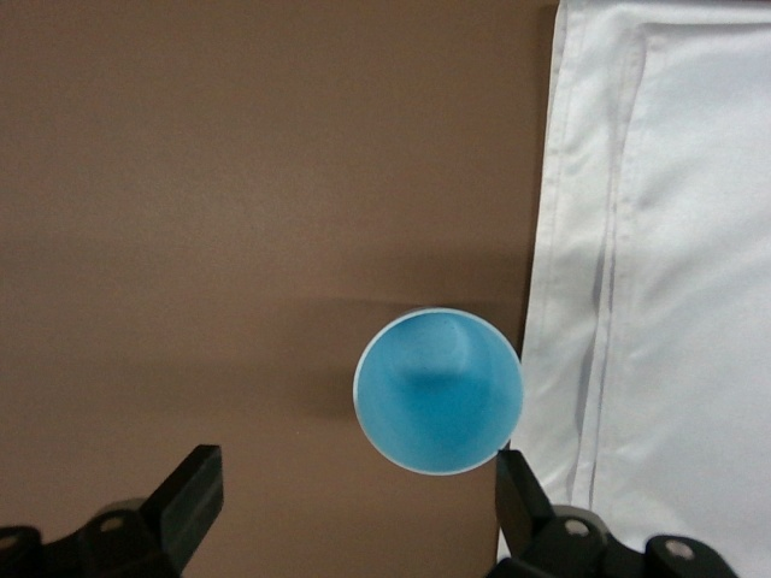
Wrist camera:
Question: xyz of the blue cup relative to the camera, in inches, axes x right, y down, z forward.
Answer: (1.2, 2.1, 11.4)

